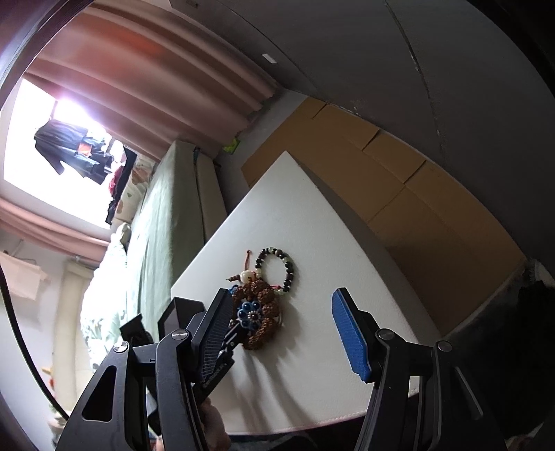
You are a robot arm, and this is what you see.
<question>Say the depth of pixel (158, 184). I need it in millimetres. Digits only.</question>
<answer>1153</answer>
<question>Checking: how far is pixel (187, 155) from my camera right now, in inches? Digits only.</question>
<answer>49</answer>
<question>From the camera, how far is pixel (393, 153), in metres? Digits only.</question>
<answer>0.65</answer>
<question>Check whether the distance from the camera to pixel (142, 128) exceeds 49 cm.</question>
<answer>Yep</answer>
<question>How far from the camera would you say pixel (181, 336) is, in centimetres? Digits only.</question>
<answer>7</answer>
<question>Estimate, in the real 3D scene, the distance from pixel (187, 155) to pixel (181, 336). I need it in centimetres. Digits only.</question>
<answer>142</answer>
